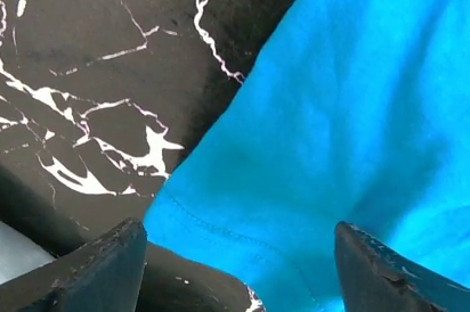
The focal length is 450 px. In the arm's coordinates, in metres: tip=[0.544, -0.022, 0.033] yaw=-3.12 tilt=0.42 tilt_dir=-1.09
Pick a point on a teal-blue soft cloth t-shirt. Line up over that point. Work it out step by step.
Teal-blue soft cloth t-shirt: pixel (422, 105)
Going straight down, the gripper lands at: (246, 212)
Gap right in the picture ~ 0.052 m
Gap up in the picture ~ 0.044 m
Picture right, in the arm's axes = (cos(yaw), sin(yaw)) = (cos(-3.12), sin(-3.12)) = (-1.000, -0.022)
Picture up, in the arm's axes = (-sin(yaw), cos(yaw)) = (0.022, -1.000)
Move = gap right * picture right + gap up * picture up = 0.052 * (-1.000, -0.022) + 0.044 * (0.022, -1.000) = (-0.051, -0.045) m
Target = tip + move = (0.544, -0.022) + (-0.051, -0.045) = (0.493, -0.067) m
Length of the move = sqrt((-0.051)**2 + (-0.045)**2) = 0.068 m
Lined up already (within 0.02 m)? 0.068 >= 0.02, so no
